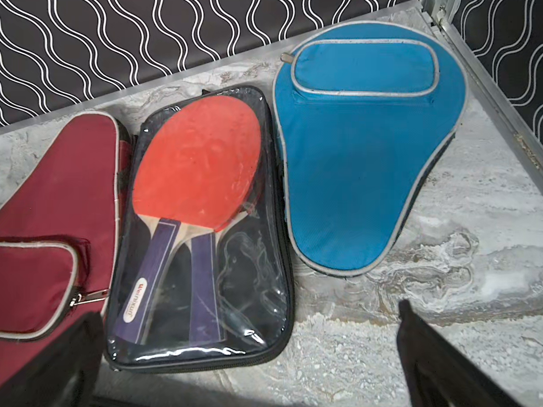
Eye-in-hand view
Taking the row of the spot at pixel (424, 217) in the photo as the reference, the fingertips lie below it.
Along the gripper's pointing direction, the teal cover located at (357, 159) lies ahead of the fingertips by 7.5 in.
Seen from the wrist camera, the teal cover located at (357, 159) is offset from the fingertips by 3.6 in to the right.
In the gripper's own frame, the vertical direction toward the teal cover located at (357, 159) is down.
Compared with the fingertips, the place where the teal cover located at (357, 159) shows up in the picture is higher.
